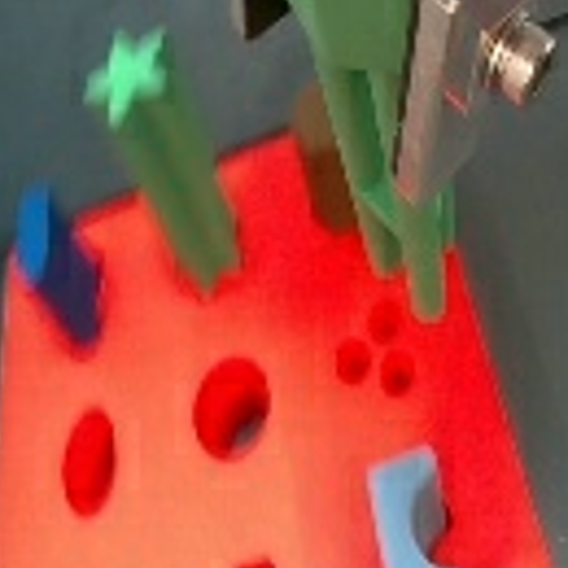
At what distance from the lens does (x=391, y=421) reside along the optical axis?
0.956 ft

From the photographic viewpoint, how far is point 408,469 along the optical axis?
0.755ft

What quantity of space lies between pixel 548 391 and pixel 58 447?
234mm

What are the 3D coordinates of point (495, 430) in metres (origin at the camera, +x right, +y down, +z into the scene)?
(0.086, 0.044, 0.278)

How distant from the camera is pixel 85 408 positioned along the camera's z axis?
0.333m

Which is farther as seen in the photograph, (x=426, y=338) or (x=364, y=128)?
(x=426, y=338)

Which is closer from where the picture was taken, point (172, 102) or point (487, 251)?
point (172, 102)

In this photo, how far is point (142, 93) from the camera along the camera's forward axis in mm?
262

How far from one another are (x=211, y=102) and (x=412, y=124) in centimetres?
31.6

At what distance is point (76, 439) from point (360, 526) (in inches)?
5.55

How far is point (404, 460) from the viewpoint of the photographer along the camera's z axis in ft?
0.760

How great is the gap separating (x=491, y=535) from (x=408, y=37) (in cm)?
18.8

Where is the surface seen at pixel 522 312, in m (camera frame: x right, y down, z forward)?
(0.122, 0.011, 0.349)

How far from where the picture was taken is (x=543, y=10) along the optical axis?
1.335ft

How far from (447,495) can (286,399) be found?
7.6 centimetres

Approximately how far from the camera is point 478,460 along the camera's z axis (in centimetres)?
27.5

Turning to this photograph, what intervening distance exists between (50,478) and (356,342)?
0.148m

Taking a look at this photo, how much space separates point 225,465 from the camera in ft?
0.994

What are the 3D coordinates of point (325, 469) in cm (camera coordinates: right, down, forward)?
(1.8, 5.8, 29.1)

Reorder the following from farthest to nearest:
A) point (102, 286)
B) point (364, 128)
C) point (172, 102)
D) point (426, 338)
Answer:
point (102, 286) > point (426, 338) > point (172, 102) > point (364, 128)

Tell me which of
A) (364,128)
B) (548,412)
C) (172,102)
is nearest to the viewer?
(364,128)

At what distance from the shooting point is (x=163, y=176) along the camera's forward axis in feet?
0.942

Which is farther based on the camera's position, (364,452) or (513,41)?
(364,452)
